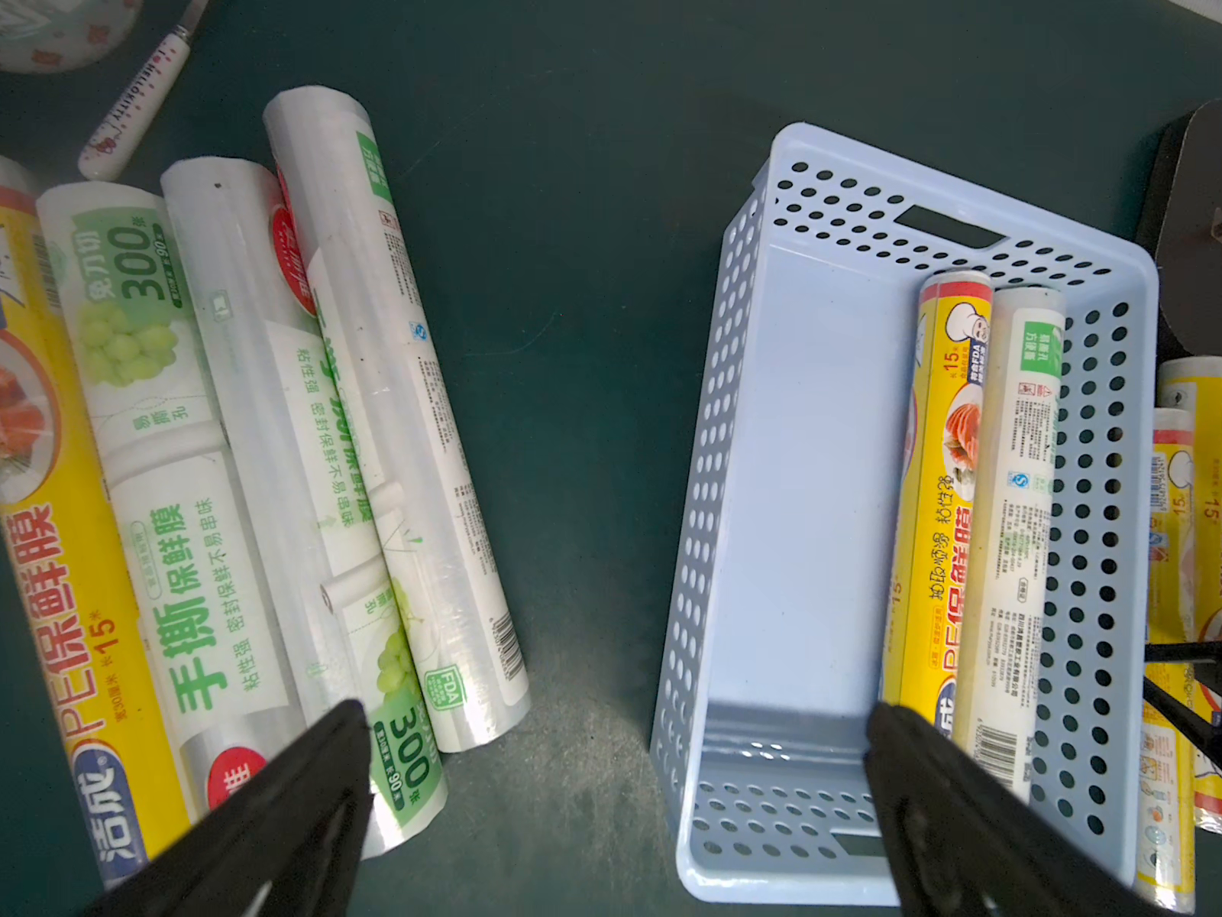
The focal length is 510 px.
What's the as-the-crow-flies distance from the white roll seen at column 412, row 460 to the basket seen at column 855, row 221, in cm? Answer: 27.5
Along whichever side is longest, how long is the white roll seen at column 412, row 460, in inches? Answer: 11.7
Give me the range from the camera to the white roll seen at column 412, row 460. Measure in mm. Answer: 237
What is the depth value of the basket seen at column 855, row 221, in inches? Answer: 11.9
